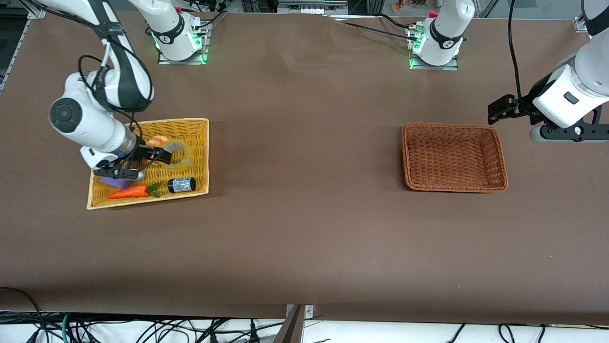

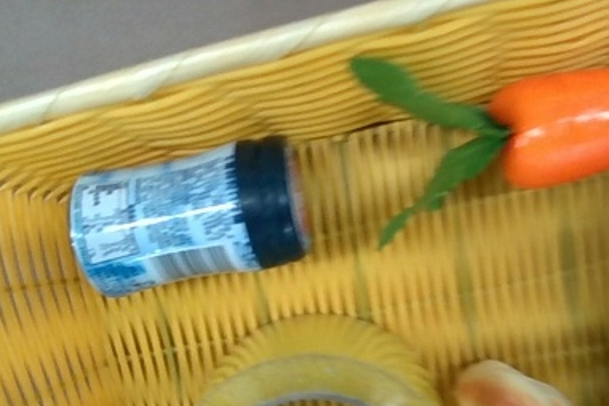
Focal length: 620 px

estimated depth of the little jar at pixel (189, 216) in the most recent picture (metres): 0.21
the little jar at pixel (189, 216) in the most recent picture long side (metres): 0.08
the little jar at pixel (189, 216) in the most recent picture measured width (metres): 0.04
